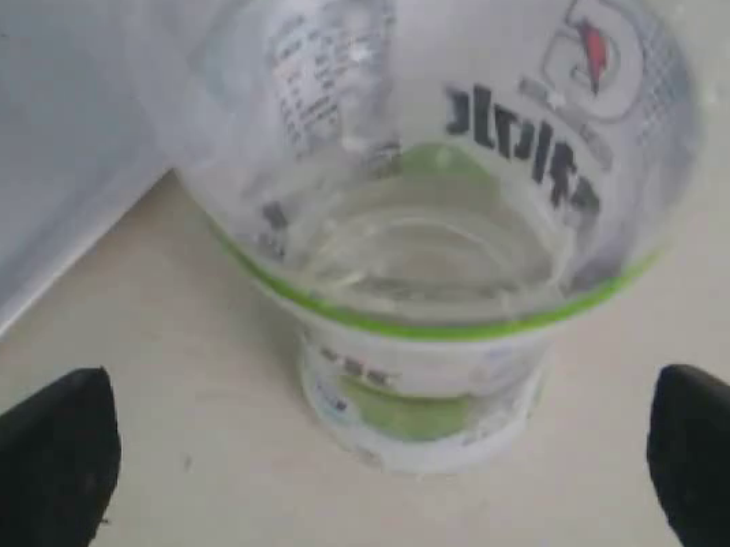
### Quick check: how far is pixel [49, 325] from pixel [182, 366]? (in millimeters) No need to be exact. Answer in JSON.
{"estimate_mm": 52}

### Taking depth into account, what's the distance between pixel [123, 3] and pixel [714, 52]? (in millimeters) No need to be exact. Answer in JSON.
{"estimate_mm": 263}

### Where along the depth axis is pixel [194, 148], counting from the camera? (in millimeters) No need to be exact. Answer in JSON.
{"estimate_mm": 257}

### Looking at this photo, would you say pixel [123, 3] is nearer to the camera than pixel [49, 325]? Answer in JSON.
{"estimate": false}

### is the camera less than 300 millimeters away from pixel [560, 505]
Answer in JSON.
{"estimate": true}

